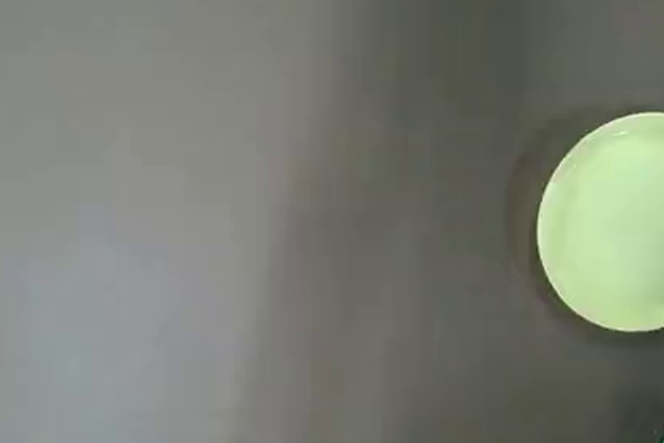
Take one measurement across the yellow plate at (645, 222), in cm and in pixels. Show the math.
Physical size ≈ 18.7 cm
Edge pixels: (645, 113), (645, 331)
Size in pixels = 331 - 113 = 218 px
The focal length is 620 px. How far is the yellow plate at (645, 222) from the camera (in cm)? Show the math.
Distance = focal length * physical size / size in pixels = 620 * 18.7 / 218 = 53.2 cm
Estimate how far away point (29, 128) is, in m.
0.516
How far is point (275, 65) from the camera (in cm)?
51.3
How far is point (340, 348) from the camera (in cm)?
54.9
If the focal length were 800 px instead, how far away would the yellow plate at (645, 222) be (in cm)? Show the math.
Distance = focal length * physical size / size in pixels = 800 * 18.7 / 218 = 68.6 cm
